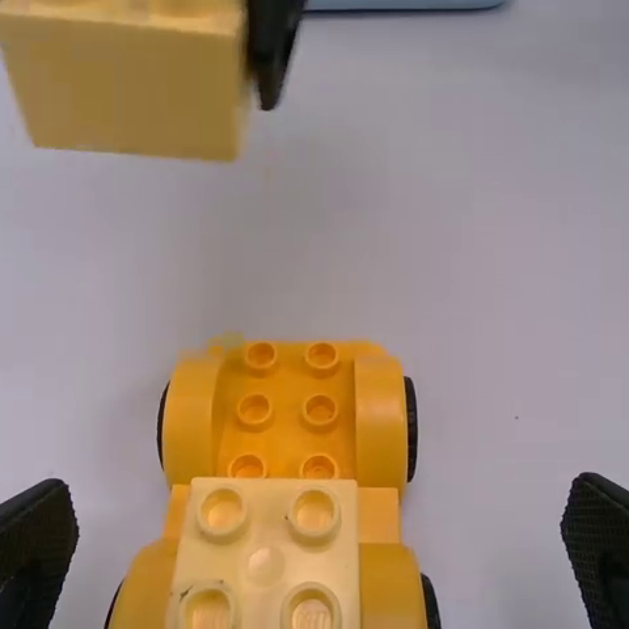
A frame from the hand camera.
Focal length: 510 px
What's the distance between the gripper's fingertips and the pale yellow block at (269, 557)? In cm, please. 1.3
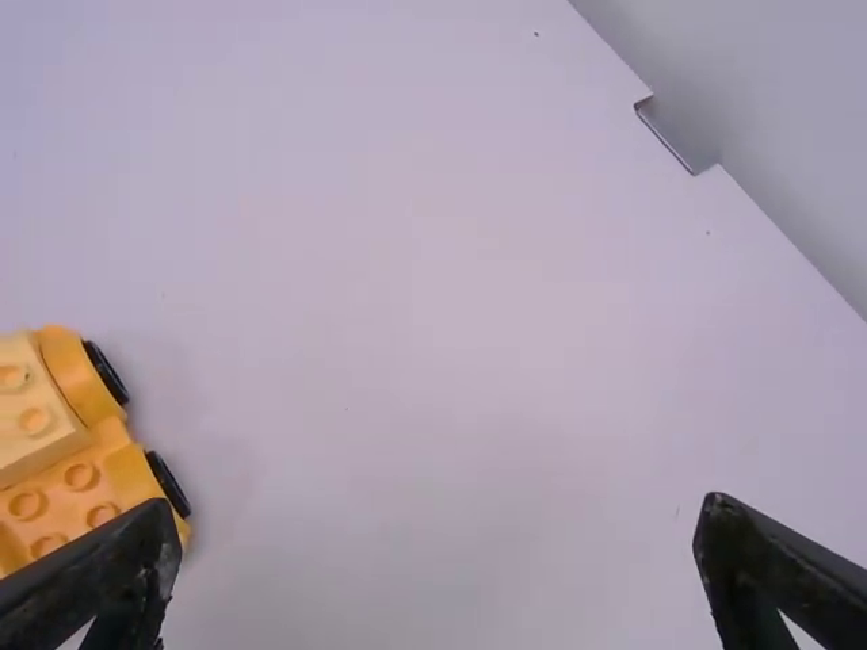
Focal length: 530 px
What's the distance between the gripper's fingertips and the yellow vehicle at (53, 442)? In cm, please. 13.5
